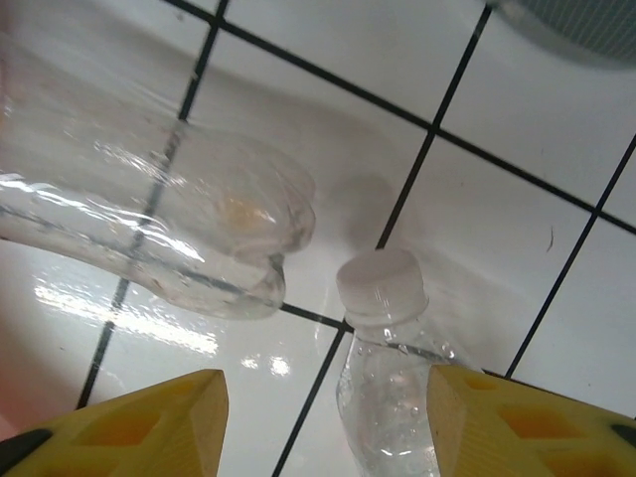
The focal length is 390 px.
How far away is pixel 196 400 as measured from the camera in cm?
7.4

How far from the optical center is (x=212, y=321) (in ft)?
0.583

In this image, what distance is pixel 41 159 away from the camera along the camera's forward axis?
0.151 m

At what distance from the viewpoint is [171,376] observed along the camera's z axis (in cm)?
18.1

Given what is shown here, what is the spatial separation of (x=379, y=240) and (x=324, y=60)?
0.081m

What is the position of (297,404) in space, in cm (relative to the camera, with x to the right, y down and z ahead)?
(-1.0, 8.1, 19.5)

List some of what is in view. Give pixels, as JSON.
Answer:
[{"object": "white-capped bottle", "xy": [383, 288]}]

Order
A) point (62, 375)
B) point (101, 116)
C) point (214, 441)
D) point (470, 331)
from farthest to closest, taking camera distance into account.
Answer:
point (470, 331)
point (62, 375)
point (101, 116)
point (214, 441)

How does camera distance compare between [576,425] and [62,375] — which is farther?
[62,375]

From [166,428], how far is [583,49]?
198 millimetres

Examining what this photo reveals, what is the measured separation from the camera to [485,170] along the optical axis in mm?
182

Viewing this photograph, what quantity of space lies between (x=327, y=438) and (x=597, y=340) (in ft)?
0.524

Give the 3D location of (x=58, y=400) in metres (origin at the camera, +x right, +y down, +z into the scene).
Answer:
(-0.117, 0.071, 0.175)

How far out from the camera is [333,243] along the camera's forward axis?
17.8 cm

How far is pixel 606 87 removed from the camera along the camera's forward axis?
0.598ft

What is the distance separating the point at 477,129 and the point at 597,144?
6.5 centimetres

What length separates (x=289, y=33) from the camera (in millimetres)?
155

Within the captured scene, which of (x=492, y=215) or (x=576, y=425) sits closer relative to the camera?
(x=576, y=425)
